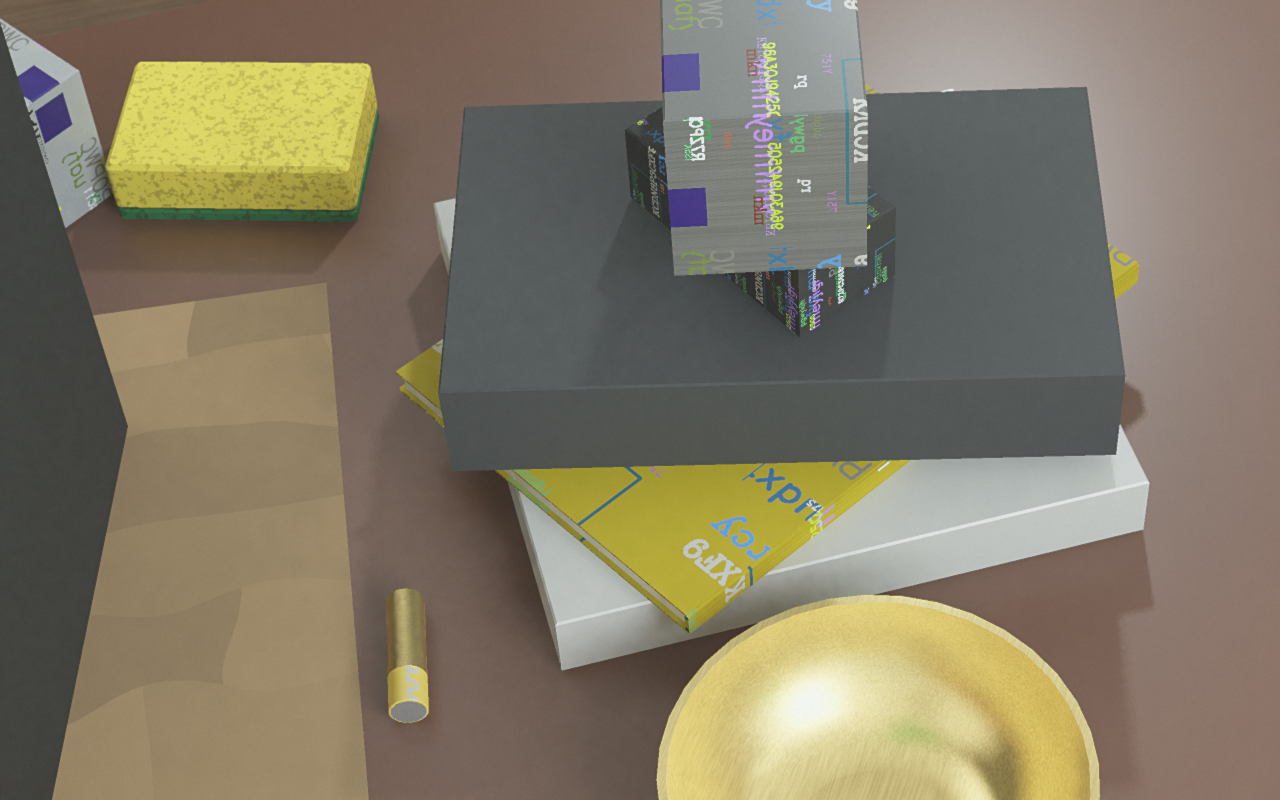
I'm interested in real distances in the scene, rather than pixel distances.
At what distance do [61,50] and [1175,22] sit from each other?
497 millimetres

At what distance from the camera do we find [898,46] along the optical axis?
1.177 metres

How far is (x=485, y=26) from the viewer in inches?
47.34

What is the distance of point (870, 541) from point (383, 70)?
1.174 feet

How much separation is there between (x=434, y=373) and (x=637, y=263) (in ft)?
0.302

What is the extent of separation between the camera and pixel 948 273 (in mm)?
970

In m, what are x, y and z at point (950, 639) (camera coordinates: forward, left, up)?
(0.923, -0.107, -0.083)

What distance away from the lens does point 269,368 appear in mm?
1074

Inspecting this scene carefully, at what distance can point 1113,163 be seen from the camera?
1.121m

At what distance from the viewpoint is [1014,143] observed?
39.84 inches

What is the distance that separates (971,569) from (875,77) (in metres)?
0.272

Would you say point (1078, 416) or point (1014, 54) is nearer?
point (1078, 416)

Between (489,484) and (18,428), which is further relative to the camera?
(489,484)

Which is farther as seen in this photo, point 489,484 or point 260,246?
point 260,246

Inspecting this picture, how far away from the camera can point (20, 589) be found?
0.912 m

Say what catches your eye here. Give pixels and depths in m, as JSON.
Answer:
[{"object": "box", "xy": [722, 371], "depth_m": 0.946}, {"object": "sponge", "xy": [244, 141], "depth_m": 1.117}]

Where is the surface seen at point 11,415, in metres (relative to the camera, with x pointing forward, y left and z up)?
(0.905, 0.212, -0.005)

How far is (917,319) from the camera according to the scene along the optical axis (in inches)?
37.64
